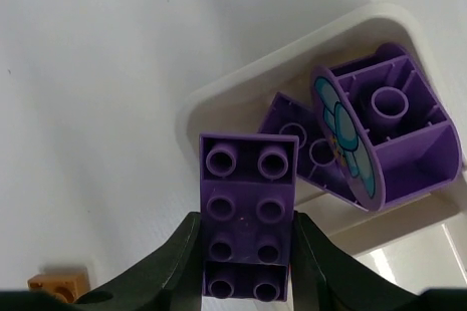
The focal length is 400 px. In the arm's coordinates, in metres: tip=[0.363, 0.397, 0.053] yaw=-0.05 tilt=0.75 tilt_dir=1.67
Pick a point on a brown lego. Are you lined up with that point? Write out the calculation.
Brown lego: pixel (65, 288)
Where the gripper would land, going straight down: (248, 220)
Error right in the image: about -0.118 m
Error up in the image: about -0.062 m
Image right, in the arm's axes = (cos(yaw), sin(yaw)) = (cos(-0.05), sin(-0.05)) = (0.999, -0.050)
Image up, in the arm's axes = (-sin(yaw), cos(yaw)) = (0.050, 0.999)
Move = error right * image right + error up * image up = -0.118 * (0.999, -0.050) + (-0.062) * (0.050, 0.999) = (-0.121, -0.056) m
New position = tip + move = (0.363, 0.397) + (-0.121, -0.056) = (0.242, 0.341) m
Distance to move = sqrt((-0.121)^2 + (-0.056)^2) = 0.133 m
Lined up (within 0.02 m)? 0.133 >= 0.02, so no
